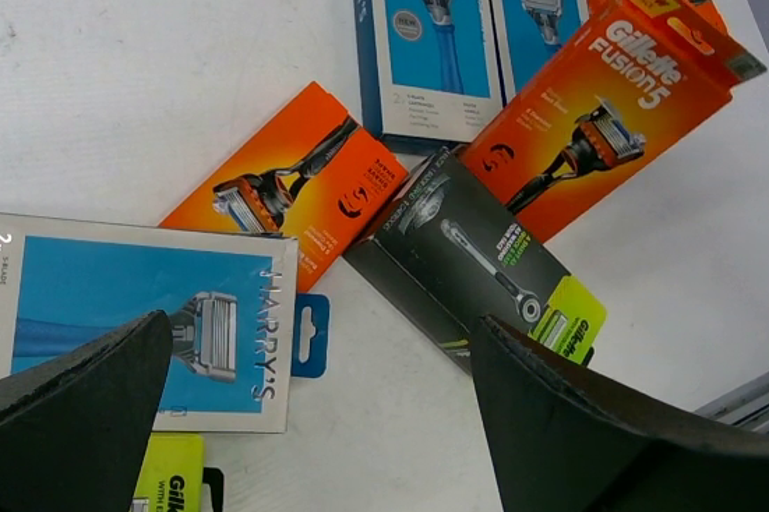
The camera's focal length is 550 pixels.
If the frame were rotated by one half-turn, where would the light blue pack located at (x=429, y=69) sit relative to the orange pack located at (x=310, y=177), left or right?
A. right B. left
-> B. left
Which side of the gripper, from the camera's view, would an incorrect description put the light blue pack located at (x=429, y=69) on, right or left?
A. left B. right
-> A. left
